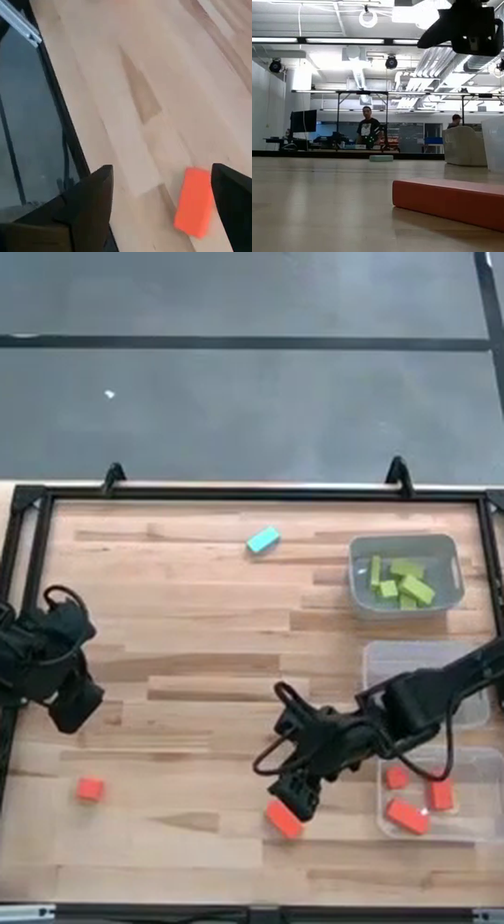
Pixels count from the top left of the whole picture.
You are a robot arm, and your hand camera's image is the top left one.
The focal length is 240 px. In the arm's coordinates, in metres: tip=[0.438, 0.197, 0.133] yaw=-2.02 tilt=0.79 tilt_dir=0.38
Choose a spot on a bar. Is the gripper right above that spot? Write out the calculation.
Bar: pixel (195, 202)
Going straight down, the gripper lands at: (243, 170)
Offset right in the image ≈ -0.040 m
Offset up in the image ≈ -0.029 m
Image right, in the arm's axes = (cos(yaw), sin(yaw)) = (cos(-2.02), sin(-2.02)) = (-0.434, -0.901)
Image up, in the arm's axes = (-sin(yaw), cos(yaw)) = (0.901, -0.434)
Move = offset right × image right + offset up × image up = -0.040 × (-0.434, -0.901) + (-0.029) × (0.901, -0.434) = (-0.009, 0.049) m
Target = tip + move = (0.438, 0.197) + (-0.009, 0.049) = (0.429, 0.246) m
Distance to move = √((-0.009)² + 0.049²) = 0.050 m
Lined up (within 0.02 m)? 0.050 ≥ 0.02, so no
